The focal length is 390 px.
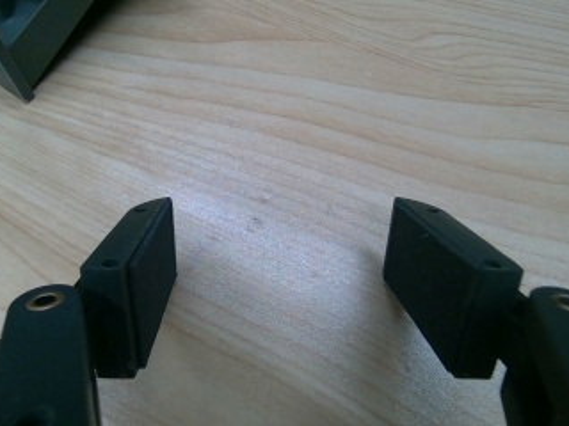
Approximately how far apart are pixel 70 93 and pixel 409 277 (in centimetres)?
13.0

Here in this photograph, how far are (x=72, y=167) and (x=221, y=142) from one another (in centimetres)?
4.9

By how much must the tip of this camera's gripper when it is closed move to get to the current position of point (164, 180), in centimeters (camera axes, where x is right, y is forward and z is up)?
(-3.7, 0.7, 1.7)

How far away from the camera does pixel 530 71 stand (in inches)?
6.14

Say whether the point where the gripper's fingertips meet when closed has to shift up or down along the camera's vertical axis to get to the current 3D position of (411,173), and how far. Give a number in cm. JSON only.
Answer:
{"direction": "up", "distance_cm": 1.9}

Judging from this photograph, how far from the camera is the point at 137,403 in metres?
0.09

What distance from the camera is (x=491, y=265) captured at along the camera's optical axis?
69mm

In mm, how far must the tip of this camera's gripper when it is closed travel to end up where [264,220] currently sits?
7

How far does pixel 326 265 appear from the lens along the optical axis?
11.0 centimetres

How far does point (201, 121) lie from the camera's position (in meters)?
0.13

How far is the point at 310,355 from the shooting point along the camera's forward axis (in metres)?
0.10

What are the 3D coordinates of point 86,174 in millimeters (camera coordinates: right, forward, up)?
(-64, 119, 12)

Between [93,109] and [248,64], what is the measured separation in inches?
2.35

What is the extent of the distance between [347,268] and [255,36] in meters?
0.10

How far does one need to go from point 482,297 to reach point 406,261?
0.070ft

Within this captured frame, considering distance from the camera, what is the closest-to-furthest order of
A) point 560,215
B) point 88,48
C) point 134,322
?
1. point 134,322
2. point 560,215
3. point 88,48

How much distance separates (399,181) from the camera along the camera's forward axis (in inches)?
4.97

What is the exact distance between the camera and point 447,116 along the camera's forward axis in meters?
0.14

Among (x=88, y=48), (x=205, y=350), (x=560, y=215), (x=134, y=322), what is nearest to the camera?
(x=134, y=322)

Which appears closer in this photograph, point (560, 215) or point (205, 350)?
point (205, 350)

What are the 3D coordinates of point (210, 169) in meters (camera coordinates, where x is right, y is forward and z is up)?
(-0.024, 0.123, 0.014)

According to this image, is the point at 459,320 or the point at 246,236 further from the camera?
the point at 246,236

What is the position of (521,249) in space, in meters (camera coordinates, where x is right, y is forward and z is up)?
(0.068, 0.118, -0.011)

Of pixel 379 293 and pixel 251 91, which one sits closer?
pixel 379 293

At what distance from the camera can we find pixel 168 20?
0.16m

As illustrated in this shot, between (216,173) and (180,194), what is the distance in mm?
13

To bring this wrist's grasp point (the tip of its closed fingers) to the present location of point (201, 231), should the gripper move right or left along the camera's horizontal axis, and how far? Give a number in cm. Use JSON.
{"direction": "left", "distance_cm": 2.3}
